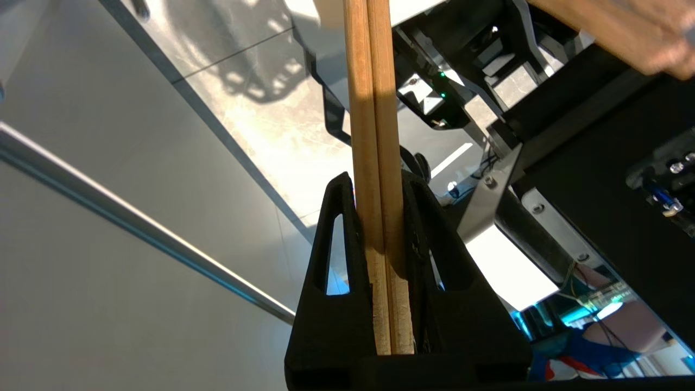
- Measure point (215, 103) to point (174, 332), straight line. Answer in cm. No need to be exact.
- Close to 57 centimeters.
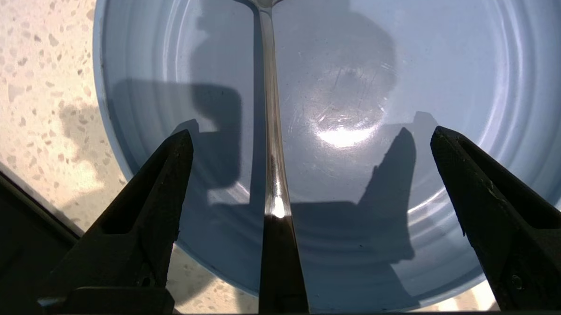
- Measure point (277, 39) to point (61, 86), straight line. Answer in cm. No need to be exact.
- Close to 10 centimeters.
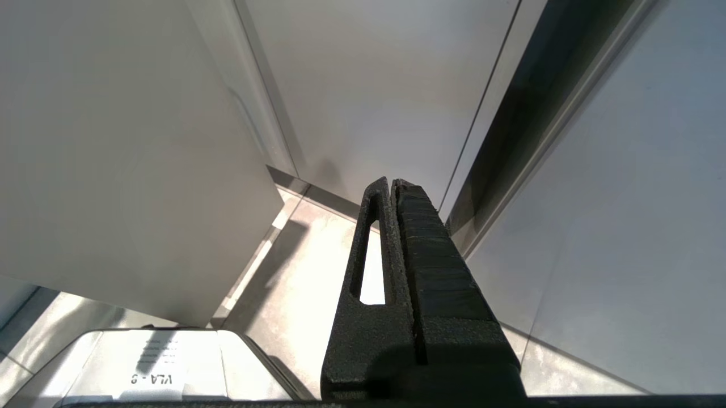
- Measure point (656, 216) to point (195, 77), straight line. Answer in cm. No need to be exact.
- Close to 45 centimeters.
